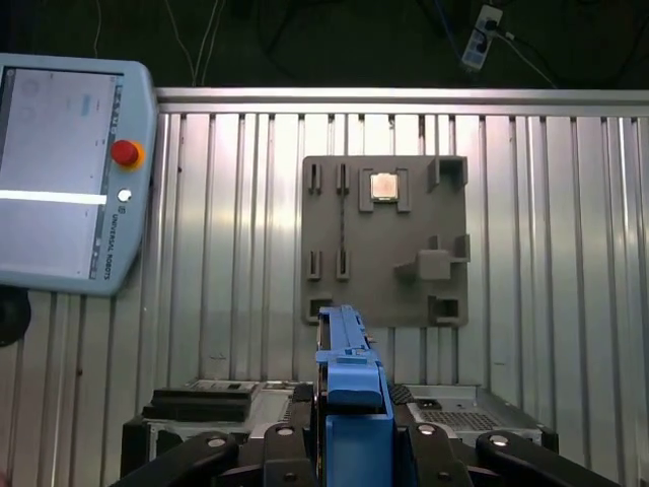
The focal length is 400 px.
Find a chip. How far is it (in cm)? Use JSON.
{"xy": [382, 187], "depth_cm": 50.3}
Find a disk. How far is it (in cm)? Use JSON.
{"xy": [351, 374], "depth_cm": 13.0}
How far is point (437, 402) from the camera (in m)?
0.455
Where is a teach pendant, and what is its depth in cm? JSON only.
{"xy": [61, 171], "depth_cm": 50.2}
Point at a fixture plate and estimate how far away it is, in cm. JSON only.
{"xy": [334, 293], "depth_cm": 50.4}
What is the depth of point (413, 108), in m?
0.533
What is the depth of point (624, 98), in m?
0.526
